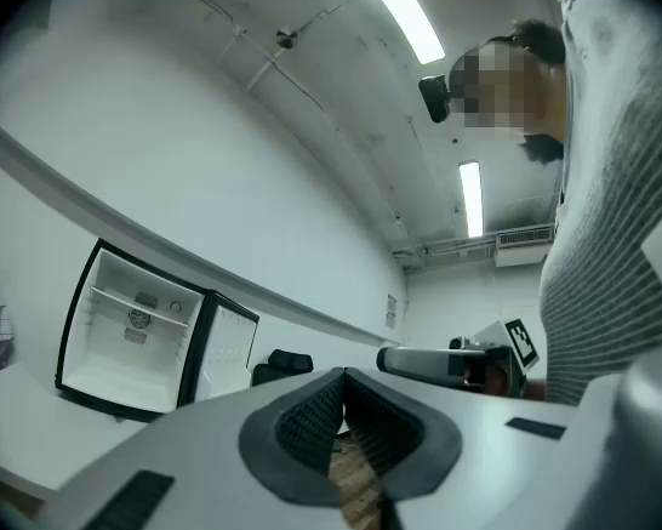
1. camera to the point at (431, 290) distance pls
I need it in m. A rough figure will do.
Depth: 3.35 m.
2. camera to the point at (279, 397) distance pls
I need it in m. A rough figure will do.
Depth: 0.07 m.
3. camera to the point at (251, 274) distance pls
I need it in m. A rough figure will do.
Depth: 1.29 m.
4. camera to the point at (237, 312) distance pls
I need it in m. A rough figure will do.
Depth: 0.71 m.
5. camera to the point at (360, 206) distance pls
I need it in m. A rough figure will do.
Depth: 2.63 m.
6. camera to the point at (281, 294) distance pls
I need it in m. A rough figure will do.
Depth: 1.47 m.
